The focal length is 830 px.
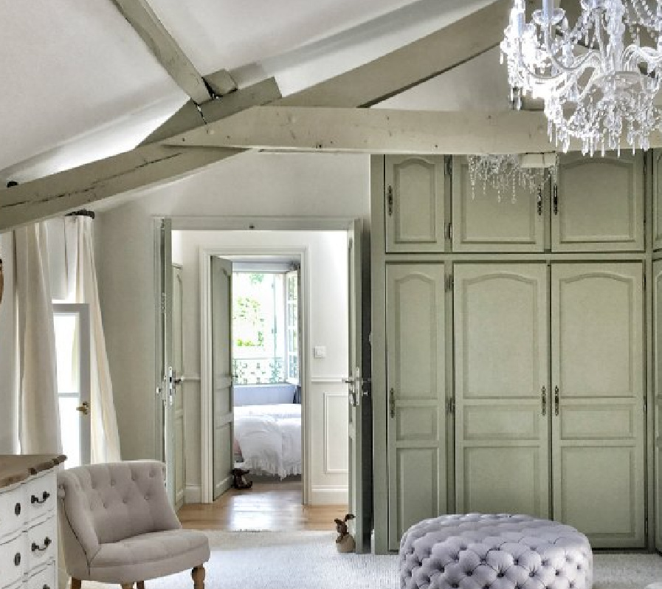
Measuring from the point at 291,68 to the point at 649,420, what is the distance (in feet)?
9.56

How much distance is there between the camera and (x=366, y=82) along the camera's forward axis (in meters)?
3.99

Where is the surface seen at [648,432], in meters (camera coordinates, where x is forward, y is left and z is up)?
(4.90, -1.90, -0.83)

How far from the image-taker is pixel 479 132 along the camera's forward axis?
12.8ft

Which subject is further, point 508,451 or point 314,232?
point 314,232

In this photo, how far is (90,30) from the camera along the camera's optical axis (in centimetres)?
307

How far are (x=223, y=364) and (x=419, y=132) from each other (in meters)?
3.55

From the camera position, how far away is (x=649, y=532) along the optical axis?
16.0ft

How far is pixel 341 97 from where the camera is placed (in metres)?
3.97

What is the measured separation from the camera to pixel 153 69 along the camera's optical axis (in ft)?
11.9

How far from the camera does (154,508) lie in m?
4.17

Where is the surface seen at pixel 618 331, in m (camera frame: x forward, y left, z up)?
(4.94, -1.73, -0.22)

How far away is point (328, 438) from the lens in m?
6.43

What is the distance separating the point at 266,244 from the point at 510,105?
7.76 ft

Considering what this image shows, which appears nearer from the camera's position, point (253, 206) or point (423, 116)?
point (423, 116)

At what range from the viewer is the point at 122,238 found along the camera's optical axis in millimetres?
5832

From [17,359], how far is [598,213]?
11.0 feet

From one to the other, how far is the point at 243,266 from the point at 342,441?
11.3 feet

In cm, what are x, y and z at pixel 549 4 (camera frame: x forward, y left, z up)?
(254, -67, 88)

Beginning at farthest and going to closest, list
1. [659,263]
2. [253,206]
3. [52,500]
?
[253,206] → [659,263] → [52,500]

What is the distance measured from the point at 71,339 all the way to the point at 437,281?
84.8 inches

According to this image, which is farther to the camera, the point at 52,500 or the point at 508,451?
the point at 508,451

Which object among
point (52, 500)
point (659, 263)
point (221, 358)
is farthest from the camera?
point (221, 358)
